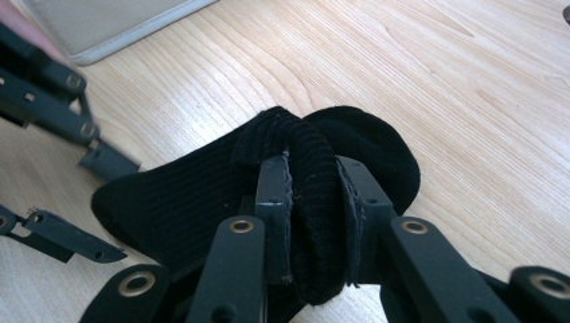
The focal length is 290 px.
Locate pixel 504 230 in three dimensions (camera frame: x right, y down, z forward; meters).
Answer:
(0.130, 0.041, 0.170)

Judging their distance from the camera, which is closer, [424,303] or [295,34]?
[424,303]

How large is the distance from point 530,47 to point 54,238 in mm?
351

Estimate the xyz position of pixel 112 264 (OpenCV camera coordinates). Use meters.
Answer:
(-0.092, 0.055, 0.155)

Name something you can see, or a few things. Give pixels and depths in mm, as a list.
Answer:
- sock (187,195): 114 mm

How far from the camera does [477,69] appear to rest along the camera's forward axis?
23.2 centimetres

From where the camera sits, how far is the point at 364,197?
2.92 inches

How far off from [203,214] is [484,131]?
0.199 metres

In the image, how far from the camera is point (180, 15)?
24.6cm

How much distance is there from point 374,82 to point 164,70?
15.9 cm

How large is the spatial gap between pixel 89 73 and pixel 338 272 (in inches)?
9.10

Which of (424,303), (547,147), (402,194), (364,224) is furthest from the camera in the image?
(547,147)

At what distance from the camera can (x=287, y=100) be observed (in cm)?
21.1

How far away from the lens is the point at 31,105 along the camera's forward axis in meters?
0.120

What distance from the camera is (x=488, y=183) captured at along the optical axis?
184mm

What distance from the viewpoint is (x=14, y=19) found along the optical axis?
0.393 ft

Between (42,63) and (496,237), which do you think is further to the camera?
(496,237)

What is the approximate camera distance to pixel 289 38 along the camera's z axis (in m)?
0.241
